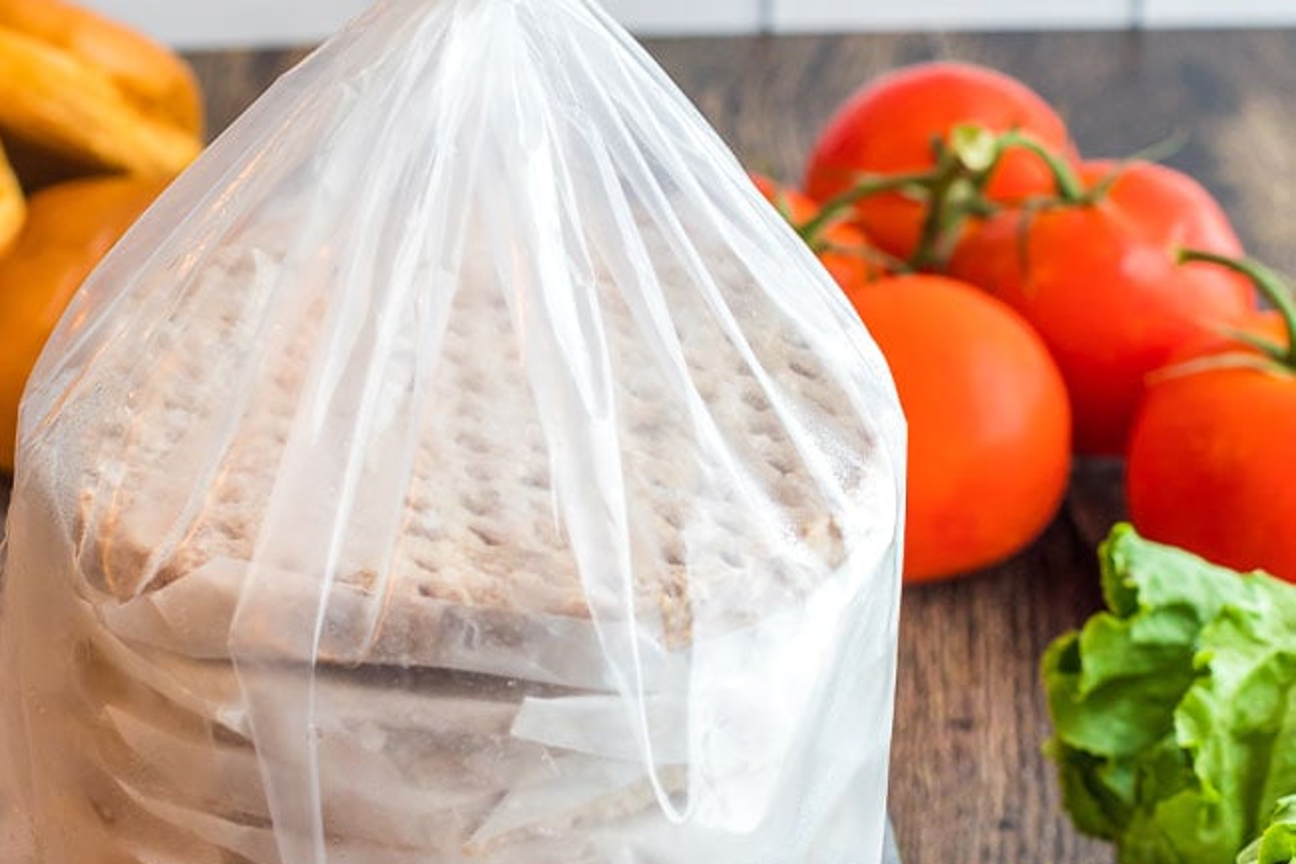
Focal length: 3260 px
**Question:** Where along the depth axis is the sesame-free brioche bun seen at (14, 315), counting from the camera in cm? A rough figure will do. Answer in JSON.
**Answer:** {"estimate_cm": 73}

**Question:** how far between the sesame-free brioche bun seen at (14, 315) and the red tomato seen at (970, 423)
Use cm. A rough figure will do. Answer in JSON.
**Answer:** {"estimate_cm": 21}

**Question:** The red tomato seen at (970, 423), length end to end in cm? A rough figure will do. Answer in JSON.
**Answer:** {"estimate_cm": 6}

